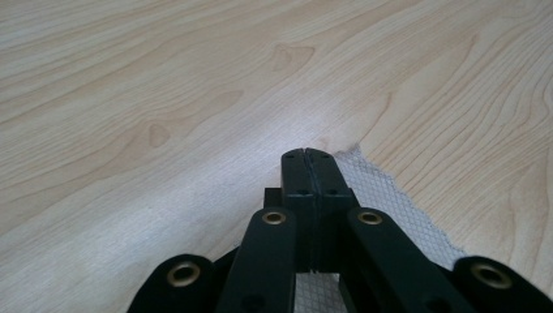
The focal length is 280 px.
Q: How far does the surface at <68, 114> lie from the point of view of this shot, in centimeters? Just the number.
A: 16.2
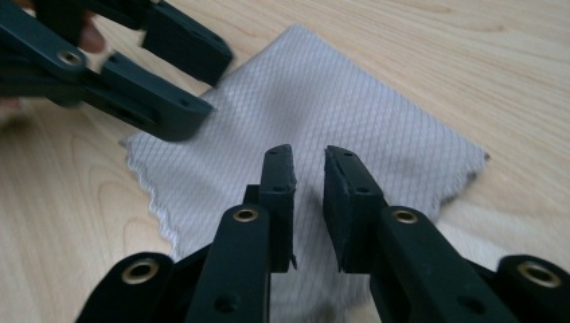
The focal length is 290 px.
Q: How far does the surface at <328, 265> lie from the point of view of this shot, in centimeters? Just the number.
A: 9.8
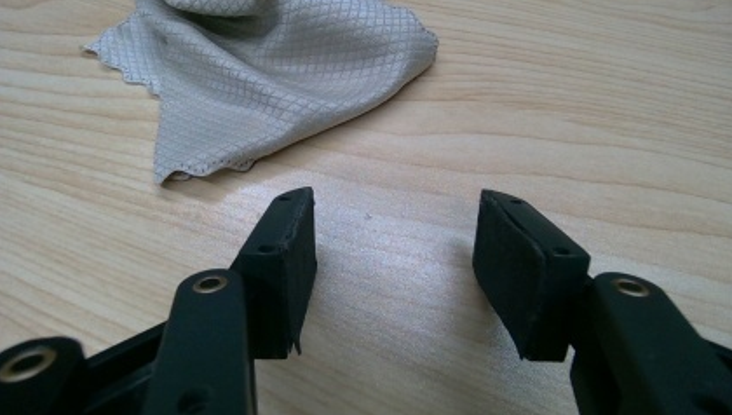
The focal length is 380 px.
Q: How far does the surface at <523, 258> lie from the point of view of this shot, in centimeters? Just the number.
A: 7.3
